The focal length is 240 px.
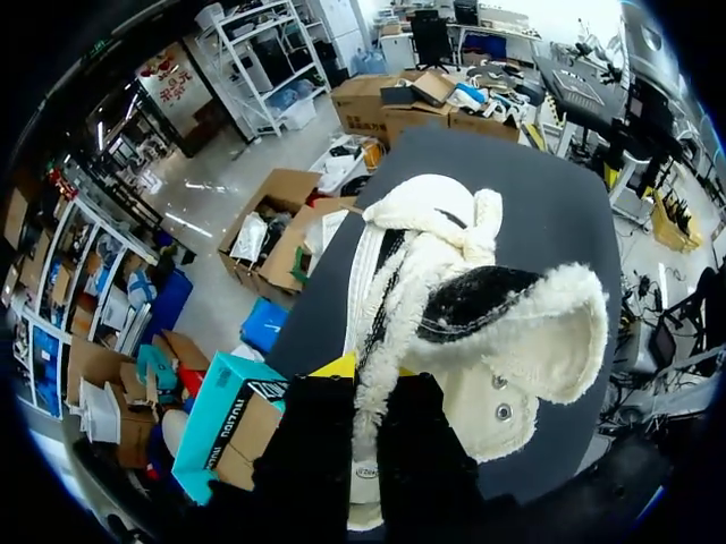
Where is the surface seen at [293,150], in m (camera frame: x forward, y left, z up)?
(2.230, 0.754, 1.214)

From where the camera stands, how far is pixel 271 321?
3.542ft

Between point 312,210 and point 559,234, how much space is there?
1.11m

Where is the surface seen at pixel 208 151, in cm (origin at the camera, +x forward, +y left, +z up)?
(307.9, 265.6, 194.1)

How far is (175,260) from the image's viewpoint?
1904mm

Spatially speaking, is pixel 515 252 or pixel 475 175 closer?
pixel 515 252

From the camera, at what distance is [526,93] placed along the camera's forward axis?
954 mm

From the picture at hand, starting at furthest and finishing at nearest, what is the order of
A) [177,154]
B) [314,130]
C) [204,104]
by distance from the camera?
[177,154]
[204,104]
[314,130]

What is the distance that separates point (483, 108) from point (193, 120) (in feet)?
14.23

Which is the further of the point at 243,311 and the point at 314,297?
the point at 243,311

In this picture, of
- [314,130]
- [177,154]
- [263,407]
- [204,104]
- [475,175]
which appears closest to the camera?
[263,407]

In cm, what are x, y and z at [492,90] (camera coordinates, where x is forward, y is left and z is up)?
(97.9, -75.4, 103.9)

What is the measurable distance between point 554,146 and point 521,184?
1.70 m

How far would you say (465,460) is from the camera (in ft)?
0.15

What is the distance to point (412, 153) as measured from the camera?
0.62 m

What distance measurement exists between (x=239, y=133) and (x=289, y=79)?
970mm

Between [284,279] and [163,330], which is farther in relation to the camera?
[163,330]

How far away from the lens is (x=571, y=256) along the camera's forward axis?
14.63 inches

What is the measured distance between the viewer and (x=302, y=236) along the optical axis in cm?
111.0

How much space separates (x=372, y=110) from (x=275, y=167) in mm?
1217

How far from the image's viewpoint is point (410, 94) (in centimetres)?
111.1

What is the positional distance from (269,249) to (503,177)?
3.716 feet

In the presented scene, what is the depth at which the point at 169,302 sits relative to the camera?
1.53 meters
